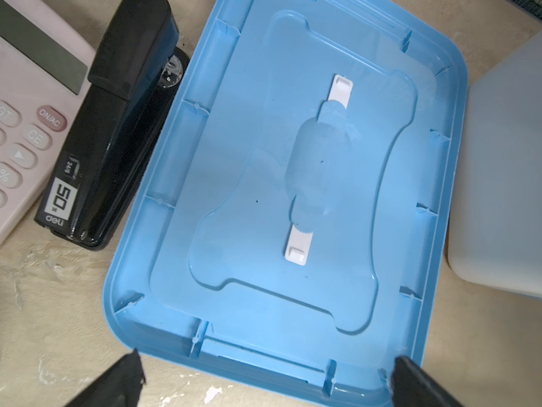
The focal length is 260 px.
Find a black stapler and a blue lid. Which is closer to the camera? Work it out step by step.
Black stapler: at (112, 132), depth ≈ 15.0 cm
Blue lid: at (250, 209), depth ≈ 20.5 cm
Compare the depths: 15.0 < 20.5
Closer to the camera: black stapler
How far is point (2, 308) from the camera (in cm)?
16.7
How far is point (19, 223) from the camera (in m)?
0.174
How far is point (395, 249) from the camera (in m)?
0.230
